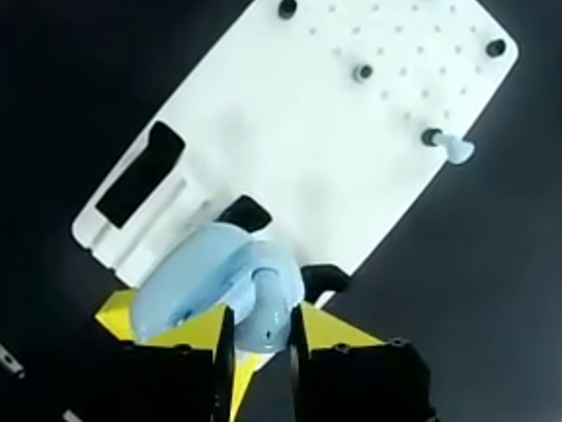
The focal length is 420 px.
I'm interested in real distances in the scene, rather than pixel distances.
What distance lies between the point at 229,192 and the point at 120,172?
7.2 centimetres

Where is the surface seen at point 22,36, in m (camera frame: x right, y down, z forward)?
(-0.182, -0.116, 0.228)

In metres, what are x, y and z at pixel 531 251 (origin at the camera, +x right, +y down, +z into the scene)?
(0.192, 0.036, 0.277)

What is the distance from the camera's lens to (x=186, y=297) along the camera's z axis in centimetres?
12.2

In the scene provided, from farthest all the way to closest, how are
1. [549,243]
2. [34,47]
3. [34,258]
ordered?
[549,243] > [34,258] > [34,47]

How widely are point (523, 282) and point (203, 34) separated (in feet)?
0.967

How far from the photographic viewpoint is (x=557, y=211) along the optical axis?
27.3 cm

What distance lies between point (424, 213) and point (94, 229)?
215mm

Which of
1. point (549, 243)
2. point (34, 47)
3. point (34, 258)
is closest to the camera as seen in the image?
point (34, 47)

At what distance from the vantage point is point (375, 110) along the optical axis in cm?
24.6

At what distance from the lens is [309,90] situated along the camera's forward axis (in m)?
0.241

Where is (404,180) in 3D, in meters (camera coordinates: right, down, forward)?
(0.079, -0.018, 0.255)

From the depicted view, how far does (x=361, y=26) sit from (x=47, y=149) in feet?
0.724

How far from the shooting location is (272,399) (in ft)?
0.919

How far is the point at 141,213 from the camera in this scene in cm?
24.8

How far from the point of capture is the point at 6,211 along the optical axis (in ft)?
0.814

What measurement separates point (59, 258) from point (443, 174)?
267mm

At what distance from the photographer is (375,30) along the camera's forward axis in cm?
23.7

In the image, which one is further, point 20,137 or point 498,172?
point 498,172

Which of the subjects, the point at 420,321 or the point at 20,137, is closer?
the point at 20,137

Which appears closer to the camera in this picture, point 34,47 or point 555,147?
point 34,47

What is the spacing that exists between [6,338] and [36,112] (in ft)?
0.589

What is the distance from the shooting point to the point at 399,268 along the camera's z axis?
269 mm
